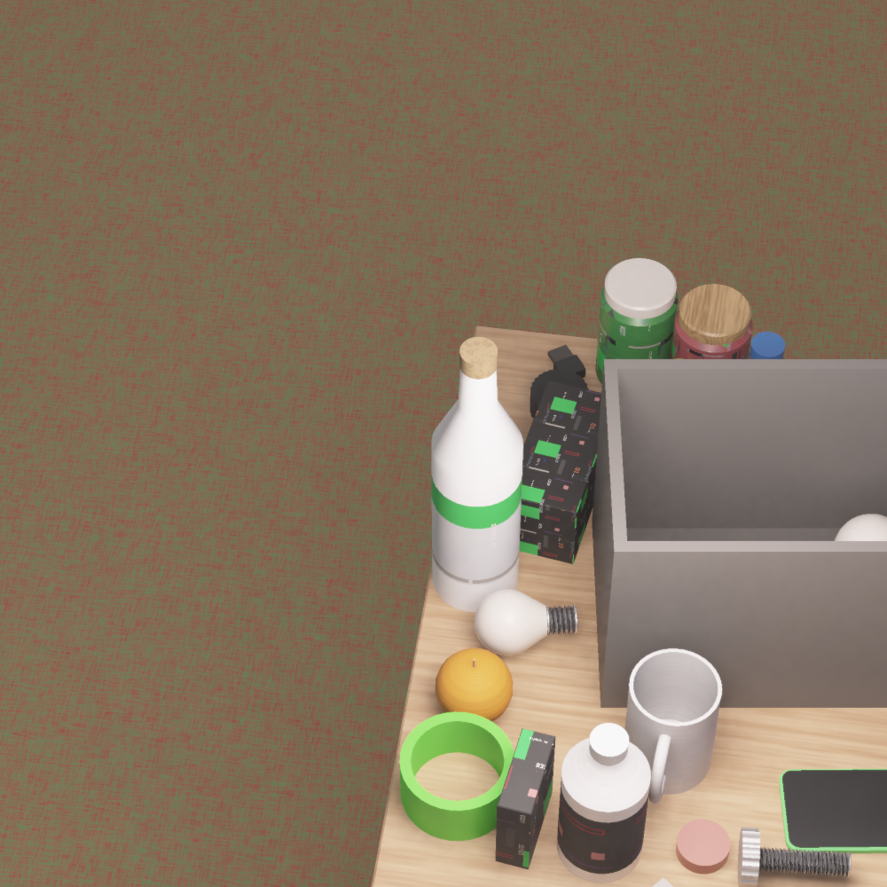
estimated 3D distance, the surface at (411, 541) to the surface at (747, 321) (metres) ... 1.24
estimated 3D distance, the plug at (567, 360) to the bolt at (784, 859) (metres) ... 0.57
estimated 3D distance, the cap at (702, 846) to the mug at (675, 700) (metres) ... 0.13
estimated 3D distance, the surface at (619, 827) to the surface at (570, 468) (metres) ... 0.37
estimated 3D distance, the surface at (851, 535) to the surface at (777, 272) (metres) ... 1.61
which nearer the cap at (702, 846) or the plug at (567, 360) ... cap
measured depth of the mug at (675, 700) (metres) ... 2.07
